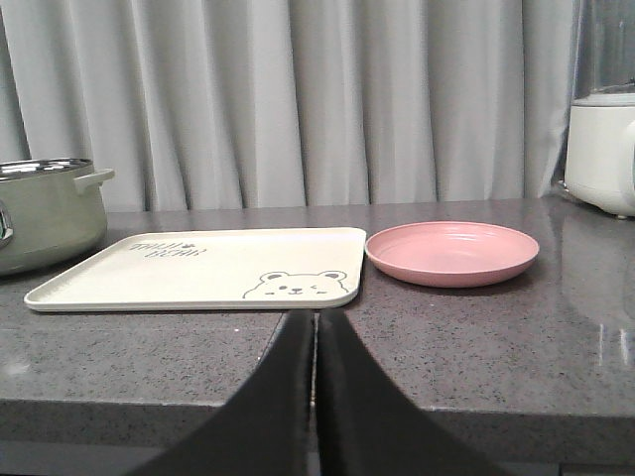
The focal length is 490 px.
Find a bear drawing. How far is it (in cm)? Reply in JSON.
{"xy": [281, 285], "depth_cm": 56.8}
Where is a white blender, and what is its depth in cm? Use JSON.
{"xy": [600, 148], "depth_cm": 73.4}
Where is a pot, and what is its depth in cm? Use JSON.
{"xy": [52, 205], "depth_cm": 66.5}
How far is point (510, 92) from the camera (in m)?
0.88
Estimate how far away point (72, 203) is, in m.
0.69
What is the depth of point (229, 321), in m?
0.49
